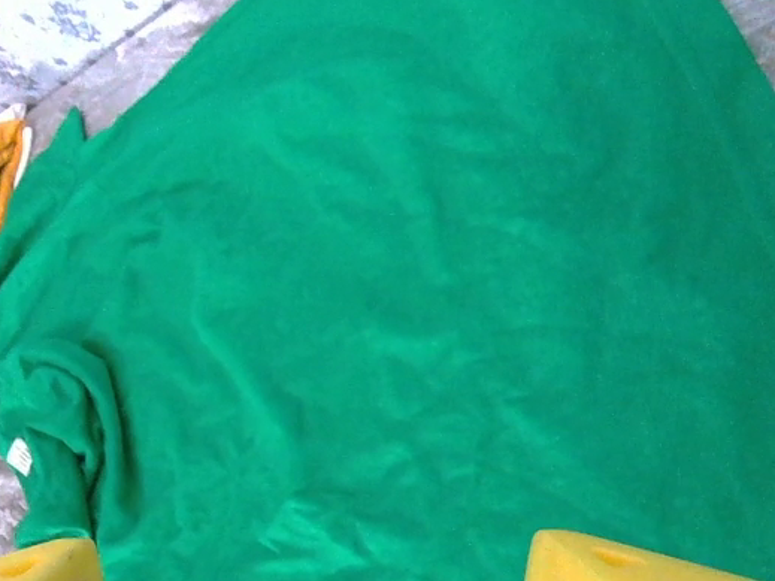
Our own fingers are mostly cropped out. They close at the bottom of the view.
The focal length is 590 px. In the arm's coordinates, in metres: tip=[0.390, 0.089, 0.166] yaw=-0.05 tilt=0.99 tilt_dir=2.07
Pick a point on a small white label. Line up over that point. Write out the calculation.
Small white label: at (17, 456)
Going straight down, the gripper lands at: (576, 554)
Error right in the picture ≈ -0.403 m
Error up in the picture ≈ 0.079 m
Picture right, in the arm's axes = (cos(yaw), sin(yaw)) = (cos(-0.05), sin(-0.05)) = (0.999, -0.050)
Picture up, in the arm's axes = (-sin(yaw), cos(yaw)) = (0.050, 0.999)
Move = error right * picture right + error up * picture up = -0.403 * (0.999, -0.050) + 0.079 * (0.050, 0.999) = (-0.399, 0.099) m
Goal = tip + move = (0.390, 0.089) + (-0.399, 0.099) = (-0.009, 0.188) m
Length of the move = sqrt((-0.399)^2 + 0.099^2) = 0.411 m
Lined up already (within 0.02 m)? 0.411 >= 0.02, so no
